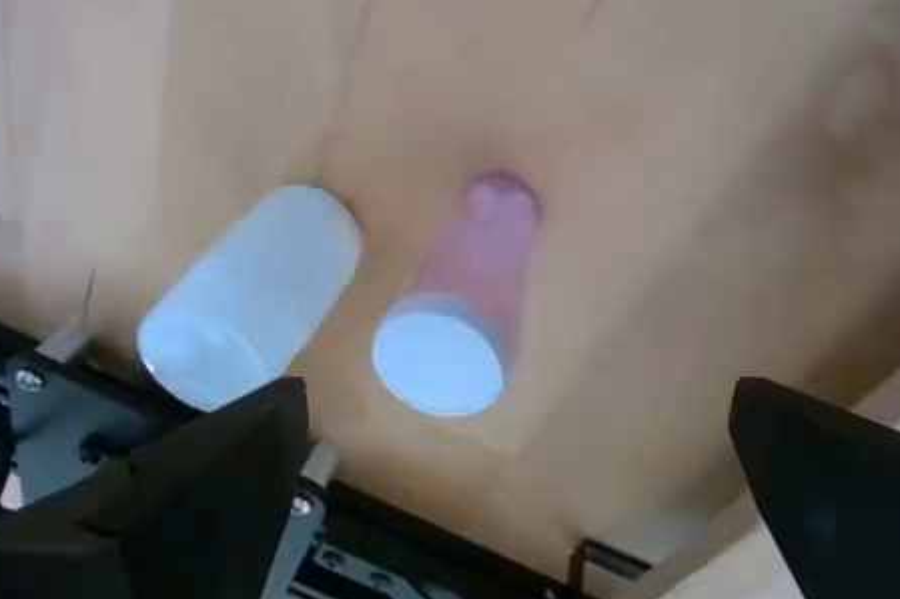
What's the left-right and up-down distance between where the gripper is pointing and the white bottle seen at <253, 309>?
Shift it 5.6 cm to the left and 0.3 cm up.
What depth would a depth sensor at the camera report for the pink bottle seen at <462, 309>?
Roughly 12.0 cm from the viewpoint.
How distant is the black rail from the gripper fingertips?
17.7 cm from the fingertips.
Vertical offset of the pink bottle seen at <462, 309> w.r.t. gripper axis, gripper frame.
Should be 1.3 cm up.
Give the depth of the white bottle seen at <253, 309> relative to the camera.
Approximately 14.6 cm.
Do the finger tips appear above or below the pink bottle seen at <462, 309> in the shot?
In the shot, the finger tips are below the pink bottle seen at <462, 309>.
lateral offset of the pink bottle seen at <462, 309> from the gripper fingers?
From here, 0.9 cm to the left.
